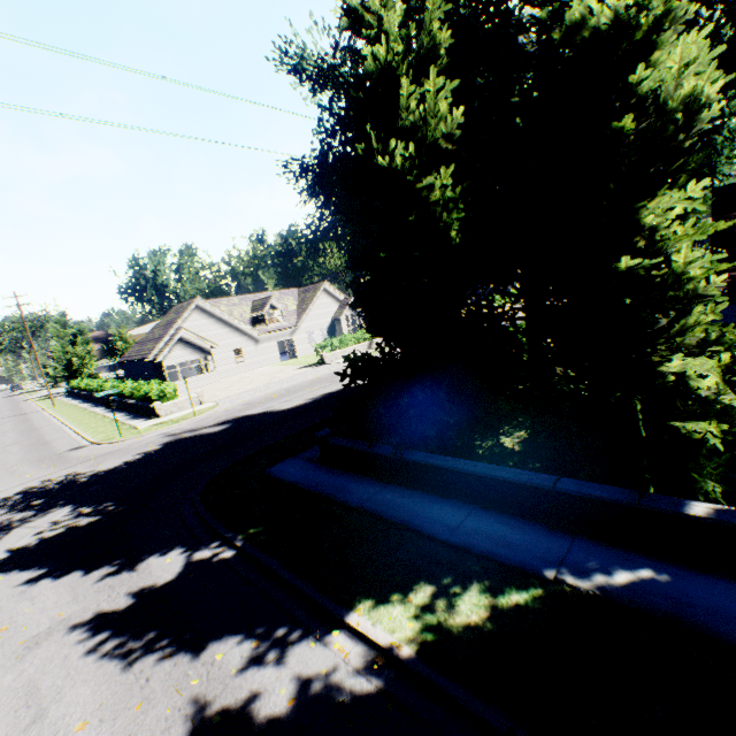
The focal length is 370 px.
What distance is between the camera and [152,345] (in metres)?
31.9

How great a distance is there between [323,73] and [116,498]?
1456 centimetres

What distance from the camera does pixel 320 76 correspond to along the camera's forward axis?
11.4 metres

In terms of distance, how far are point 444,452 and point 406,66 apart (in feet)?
28.7

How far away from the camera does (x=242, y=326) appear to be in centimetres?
3634

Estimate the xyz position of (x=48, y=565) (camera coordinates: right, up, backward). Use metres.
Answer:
(-7.19, -4.45, -8.30)

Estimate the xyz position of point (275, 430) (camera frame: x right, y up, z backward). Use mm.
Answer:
(-3821, -2587, -15188)

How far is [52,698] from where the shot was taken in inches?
196

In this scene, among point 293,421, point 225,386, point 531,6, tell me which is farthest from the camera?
point 225,386

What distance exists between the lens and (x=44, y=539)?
955 cm

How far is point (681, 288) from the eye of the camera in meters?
5.20

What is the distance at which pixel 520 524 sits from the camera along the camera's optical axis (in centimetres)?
644

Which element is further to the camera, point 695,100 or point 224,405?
point 224,405

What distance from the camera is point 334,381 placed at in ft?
75.8

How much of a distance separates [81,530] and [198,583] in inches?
209

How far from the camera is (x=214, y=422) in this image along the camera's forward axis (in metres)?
18.5

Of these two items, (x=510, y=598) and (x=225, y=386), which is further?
(x=225, y=386)

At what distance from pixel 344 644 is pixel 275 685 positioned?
94cm

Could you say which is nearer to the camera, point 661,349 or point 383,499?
point 661,349

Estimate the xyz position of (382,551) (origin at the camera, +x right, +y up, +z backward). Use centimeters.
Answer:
(25, -321, -645)

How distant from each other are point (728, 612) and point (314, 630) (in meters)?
5.12

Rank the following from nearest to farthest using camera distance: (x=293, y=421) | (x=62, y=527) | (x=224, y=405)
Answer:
(x=62, y=527) → (x=293, y=421) → (x=224, y=405)

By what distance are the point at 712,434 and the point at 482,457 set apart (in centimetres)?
466
